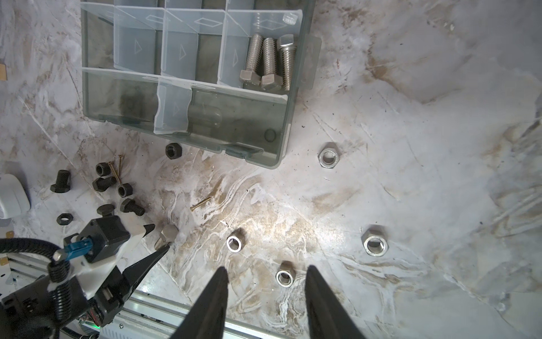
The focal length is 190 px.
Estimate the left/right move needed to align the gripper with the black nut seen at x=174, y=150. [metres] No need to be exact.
Left 0.14 m.
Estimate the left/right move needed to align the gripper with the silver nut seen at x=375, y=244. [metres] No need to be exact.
Right 0.13 m.
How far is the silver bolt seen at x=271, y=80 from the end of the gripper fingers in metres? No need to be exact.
0.18 m.
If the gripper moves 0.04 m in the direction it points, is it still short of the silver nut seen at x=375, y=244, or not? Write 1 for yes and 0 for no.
1
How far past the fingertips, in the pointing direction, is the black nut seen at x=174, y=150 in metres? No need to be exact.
0.21 m.
